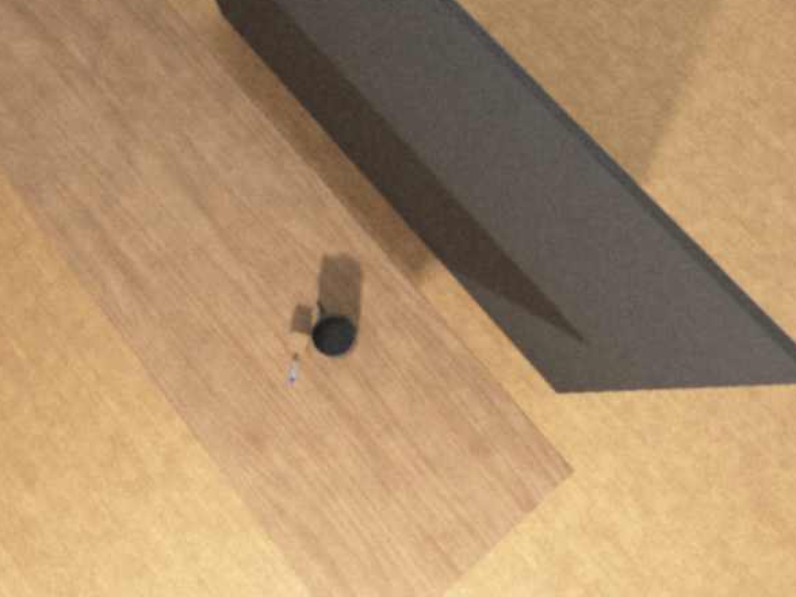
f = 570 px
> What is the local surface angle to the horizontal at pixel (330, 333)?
0 deg
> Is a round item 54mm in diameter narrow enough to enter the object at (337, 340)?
Yep
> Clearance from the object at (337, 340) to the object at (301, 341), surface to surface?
10mm
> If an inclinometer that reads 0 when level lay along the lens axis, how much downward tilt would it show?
80 deg
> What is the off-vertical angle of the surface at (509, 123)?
0 deg
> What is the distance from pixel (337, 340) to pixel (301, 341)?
76mm
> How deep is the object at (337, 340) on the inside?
67mm
